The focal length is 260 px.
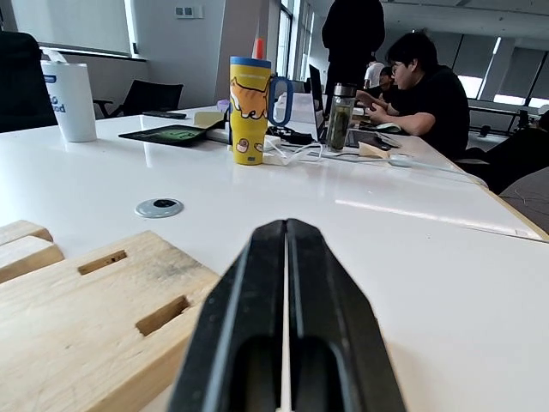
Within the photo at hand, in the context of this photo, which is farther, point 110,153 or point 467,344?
point 110,153

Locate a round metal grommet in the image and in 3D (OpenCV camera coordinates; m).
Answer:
[159,207], at (-0.163, -0.014, 0.352)

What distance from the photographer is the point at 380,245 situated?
1.047ft

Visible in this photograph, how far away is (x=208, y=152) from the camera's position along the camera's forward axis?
0.649m

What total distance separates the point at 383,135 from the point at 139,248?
1.137 m

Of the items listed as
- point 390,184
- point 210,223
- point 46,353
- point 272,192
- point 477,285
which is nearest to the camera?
point 46,353

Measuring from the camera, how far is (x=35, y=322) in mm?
157

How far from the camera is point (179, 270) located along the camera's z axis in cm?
21.0

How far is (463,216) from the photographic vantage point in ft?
1.384

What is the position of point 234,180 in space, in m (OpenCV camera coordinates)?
(-0.084, -0.069, 0.484)

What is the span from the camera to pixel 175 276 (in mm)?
203

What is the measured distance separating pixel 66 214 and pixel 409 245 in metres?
0.425

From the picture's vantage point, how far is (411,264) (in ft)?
0.947

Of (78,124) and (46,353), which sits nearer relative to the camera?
(46,353)

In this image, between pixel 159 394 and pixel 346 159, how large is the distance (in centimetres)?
65.5

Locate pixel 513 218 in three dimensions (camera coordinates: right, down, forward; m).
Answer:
(0.390, 0.001, 0.436)

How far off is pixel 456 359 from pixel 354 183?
384 millimetres

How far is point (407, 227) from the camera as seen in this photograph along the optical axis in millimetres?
369
